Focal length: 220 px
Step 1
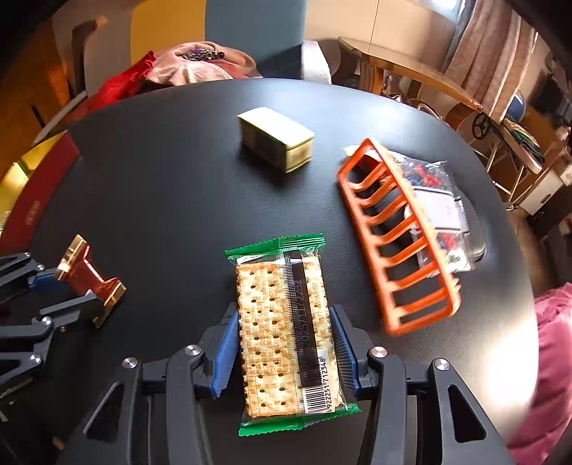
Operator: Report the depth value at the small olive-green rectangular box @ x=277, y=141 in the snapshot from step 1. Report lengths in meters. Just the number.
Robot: 0.166
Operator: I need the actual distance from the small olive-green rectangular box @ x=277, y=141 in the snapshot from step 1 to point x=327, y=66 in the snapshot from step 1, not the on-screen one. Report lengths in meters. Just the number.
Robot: 0.435
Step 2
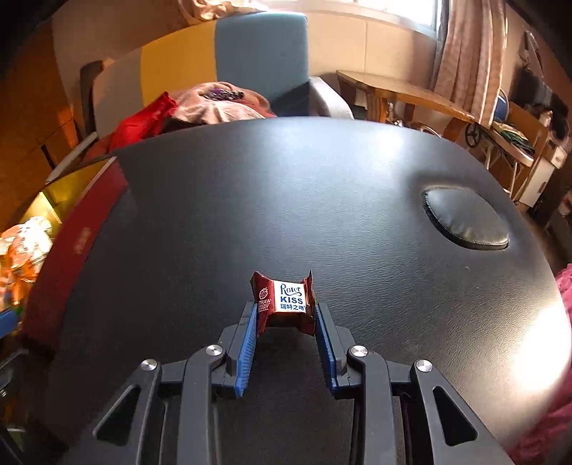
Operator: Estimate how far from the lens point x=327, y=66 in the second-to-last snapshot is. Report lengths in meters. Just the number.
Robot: 0.387
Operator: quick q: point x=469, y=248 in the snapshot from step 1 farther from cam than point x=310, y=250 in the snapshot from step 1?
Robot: Yep.
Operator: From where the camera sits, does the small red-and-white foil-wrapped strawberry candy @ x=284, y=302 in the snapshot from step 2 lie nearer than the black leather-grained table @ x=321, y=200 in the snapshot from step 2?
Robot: Yep.
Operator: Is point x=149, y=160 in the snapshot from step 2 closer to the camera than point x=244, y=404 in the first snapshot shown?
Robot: Nope.
